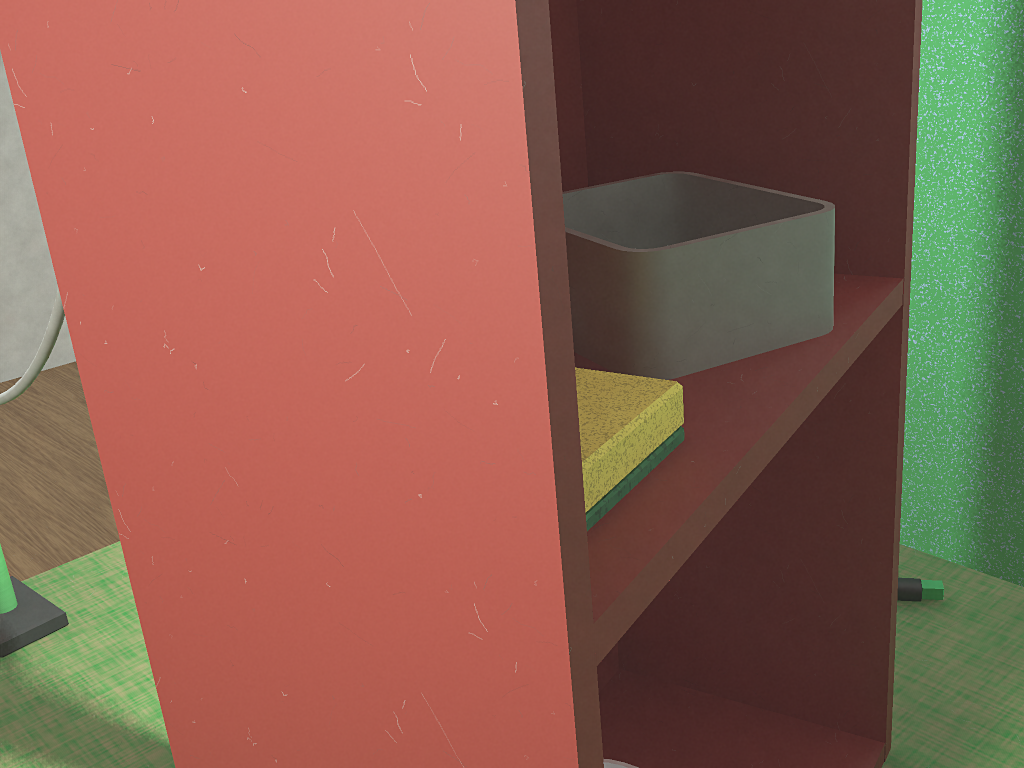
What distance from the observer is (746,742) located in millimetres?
712

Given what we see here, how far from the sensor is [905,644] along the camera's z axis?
0.816 meters

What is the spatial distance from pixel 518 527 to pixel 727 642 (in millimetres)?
475

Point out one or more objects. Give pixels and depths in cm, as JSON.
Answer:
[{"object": "bin", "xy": [696, 280], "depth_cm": 47.9}]

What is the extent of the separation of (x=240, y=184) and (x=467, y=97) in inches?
3.21

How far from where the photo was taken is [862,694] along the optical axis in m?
0.697

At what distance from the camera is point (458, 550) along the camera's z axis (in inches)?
12.47

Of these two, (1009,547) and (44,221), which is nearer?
(44,221)

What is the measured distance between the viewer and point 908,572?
90.3 cm

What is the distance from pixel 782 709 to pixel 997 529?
18.29 inches

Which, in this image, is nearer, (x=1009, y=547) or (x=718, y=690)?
(x=718, y=690)

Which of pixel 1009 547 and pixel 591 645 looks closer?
pixel 591 645

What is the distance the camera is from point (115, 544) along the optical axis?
106.8cm

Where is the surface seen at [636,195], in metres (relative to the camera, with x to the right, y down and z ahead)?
(0.067, -0.101, 0.607)

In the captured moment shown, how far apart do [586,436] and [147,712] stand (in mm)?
570

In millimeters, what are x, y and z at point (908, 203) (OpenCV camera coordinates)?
(203, -93, 579)

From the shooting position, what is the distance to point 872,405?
2.053 ft

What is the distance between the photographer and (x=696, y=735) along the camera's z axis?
72.3cm
